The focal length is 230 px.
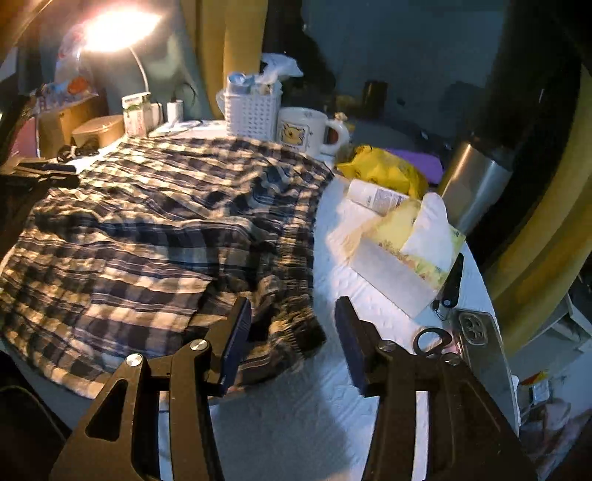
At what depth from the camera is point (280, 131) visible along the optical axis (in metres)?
0.386

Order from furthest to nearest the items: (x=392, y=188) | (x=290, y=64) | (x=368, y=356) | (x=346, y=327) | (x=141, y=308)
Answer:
1. (x=290, y=64)
2. (x=392, y=188)
3. (x=141, y=308)
4. (x=346, y=327)
5. (x=368, y=356)

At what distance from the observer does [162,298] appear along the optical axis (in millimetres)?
153

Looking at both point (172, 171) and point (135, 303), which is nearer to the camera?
point (135, 303)

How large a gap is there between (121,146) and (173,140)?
0.148 meters

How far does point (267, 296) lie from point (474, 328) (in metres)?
0.205

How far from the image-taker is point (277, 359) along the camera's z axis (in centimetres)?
12.1

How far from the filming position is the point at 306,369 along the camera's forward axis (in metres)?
0.154

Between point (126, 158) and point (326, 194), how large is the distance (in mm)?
390

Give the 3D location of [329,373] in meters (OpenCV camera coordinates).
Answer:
(0.028, 0.101, 0.153)

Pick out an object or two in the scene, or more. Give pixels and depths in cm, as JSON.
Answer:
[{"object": "pants", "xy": [155, 229], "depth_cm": 20.2}, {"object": "table", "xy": [296, 426], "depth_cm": 12.1}]

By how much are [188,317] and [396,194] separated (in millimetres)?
272

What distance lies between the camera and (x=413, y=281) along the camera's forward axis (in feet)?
0.574

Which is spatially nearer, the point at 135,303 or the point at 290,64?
the point at 135,303

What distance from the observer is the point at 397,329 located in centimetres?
18.4

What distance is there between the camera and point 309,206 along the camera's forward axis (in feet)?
0.887

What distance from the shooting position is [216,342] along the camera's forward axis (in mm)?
77

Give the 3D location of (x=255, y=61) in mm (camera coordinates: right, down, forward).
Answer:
(-74, -360, 350)
